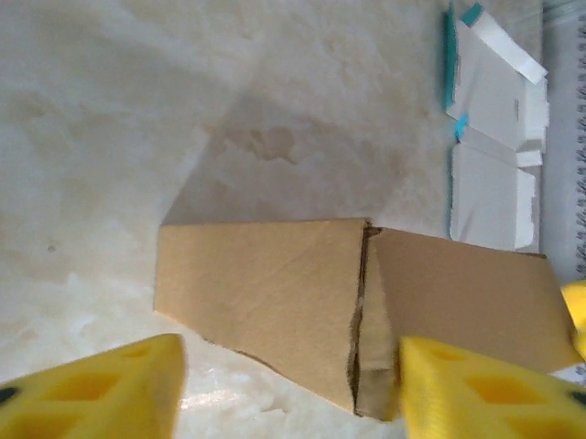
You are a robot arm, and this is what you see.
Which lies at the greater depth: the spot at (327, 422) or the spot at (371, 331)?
The spot at (327, 422).
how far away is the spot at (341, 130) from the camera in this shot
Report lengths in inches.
Around 12.3 inches.
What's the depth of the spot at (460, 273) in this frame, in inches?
Around 5.0 inches.
